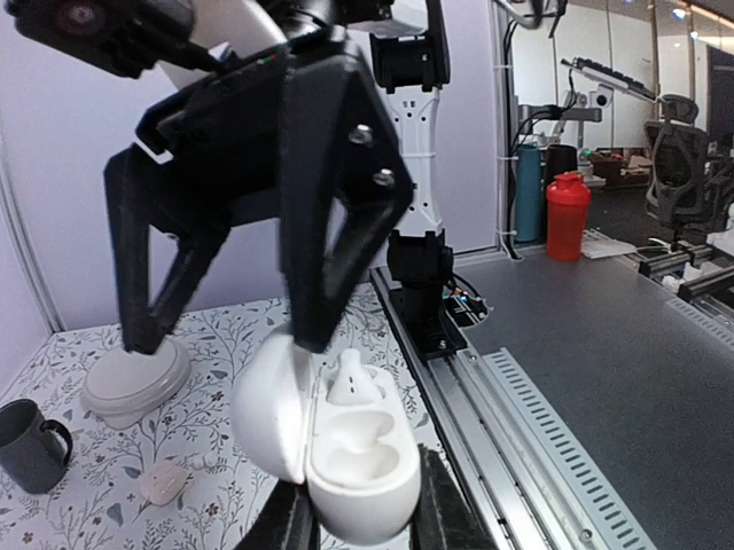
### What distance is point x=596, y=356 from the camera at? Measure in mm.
Around 453 millimeters

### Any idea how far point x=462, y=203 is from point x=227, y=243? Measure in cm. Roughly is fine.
Around 47 centimeters

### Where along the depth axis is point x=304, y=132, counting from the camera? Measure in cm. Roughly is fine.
Around 10 centimeters

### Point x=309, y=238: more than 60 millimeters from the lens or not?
Yes

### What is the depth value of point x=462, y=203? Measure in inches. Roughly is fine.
Around 30 inches

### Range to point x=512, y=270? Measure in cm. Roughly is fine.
Around 71 centimeters

